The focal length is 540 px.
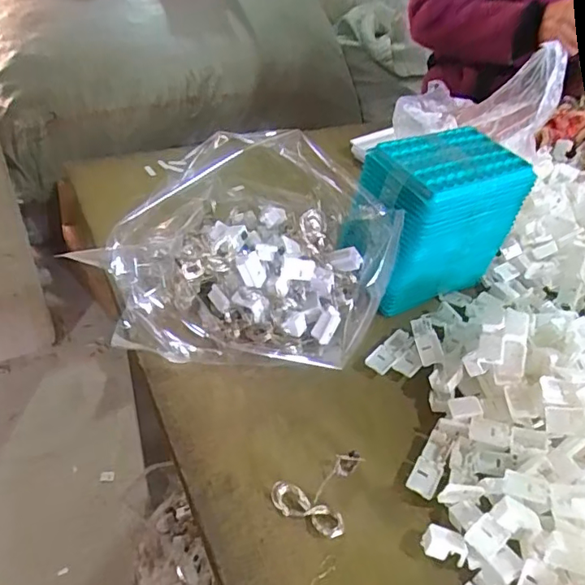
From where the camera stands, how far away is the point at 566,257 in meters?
0.55

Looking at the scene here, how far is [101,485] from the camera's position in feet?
3.53

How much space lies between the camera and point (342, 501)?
0.37m

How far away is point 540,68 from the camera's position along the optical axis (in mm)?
562

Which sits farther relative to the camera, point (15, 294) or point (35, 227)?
point (35, 227)

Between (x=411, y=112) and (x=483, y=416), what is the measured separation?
0.34 metres

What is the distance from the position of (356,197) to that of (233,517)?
28.1 centimetres

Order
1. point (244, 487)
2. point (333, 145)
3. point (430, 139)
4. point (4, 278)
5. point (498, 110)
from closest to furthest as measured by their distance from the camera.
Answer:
point (244, 487) → point (430, 139) → point (498, 110) → point (333, 145) → point (4, 278)

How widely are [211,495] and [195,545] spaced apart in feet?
1.46

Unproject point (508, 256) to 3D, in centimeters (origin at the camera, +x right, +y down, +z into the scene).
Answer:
(21.8, -3.7, 54.9)

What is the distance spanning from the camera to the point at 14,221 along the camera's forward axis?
39.92 inches

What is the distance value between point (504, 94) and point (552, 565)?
18.57 inches

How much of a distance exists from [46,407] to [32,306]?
8.69 inches

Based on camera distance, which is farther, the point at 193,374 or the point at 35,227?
the point at 35,227

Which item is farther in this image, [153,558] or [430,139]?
[153,558]

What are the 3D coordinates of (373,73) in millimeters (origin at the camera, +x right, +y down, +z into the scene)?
(246, -666, 1651)

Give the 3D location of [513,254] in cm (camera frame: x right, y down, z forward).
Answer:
(22.4, -3.8, 54.9)

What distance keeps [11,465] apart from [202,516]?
0.91m

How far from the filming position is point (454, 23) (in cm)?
96.0

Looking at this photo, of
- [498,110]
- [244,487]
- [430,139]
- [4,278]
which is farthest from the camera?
[4,278]

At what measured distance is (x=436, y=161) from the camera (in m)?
0.46

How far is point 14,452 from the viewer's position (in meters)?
1.11

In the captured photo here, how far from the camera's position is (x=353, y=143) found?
70.6 centimetres
